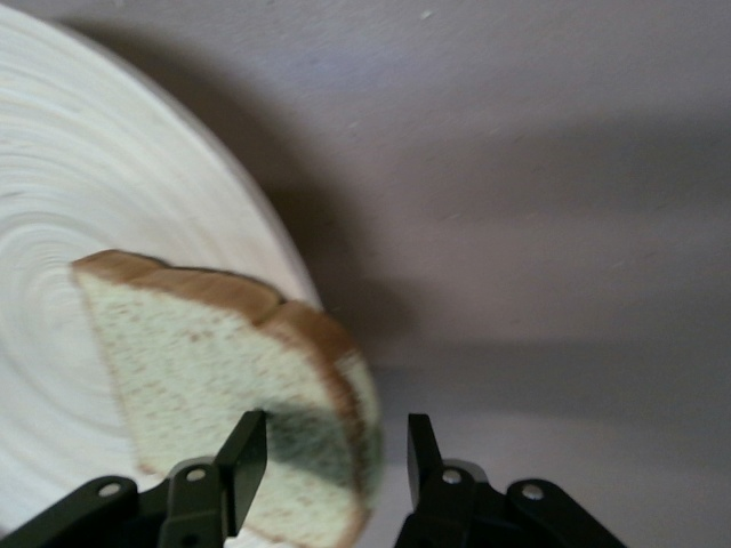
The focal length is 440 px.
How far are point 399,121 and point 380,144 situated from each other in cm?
1.1

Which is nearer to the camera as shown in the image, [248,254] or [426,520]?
[426,520]

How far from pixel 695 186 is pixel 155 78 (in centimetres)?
20.3

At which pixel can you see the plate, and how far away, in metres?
(104, 170), 0.176 metres

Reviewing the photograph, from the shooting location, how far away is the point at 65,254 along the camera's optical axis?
213 mm

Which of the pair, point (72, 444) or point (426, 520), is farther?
point (72, 444)

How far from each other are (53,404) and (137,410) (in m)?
0.101

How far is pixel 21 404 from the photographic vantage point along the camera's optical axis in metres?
0.259

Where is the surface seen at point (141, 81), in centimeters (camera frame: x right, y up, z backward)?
(-7.1, 6.1, -13.8)

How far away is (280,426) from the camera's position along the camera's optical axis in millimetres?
153

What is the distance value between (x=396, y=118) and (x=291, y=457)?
0.127 m

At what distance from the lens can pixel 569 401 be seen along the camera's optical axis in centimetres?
18.2

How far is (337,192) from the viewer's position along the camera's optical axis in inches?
6.91

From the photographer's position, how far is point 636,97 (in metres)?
0.138

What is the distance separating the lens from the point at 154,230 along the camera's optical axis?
181 mm

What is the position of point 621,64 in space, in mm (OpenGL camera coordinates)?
(79, 66, -136)

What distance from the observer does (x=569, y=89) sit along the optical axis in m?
0.142

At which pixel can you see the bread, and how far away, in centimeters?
[216,365], 15.8 centimeters

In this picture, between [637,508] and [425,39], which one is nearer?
[425,39]
